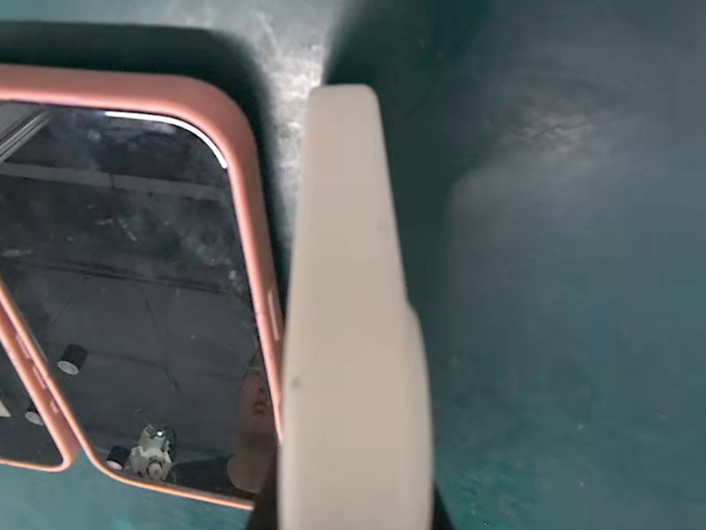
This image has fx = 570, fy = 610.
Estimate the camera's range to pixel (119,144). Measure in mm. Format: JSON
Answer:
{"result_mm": 107}
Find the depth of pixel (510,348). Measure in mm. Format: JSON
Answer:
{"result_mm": 146}
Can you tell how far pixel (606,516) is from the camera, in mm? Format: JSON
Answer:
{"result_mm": 188}
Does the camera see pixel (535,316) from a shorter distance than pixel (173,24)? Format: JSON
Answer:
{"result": false}
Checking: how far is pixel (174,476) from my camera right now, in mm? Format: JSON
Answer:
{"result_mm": 195}
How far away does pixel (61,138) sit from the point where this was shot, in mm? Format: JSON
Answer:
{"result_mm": 108}
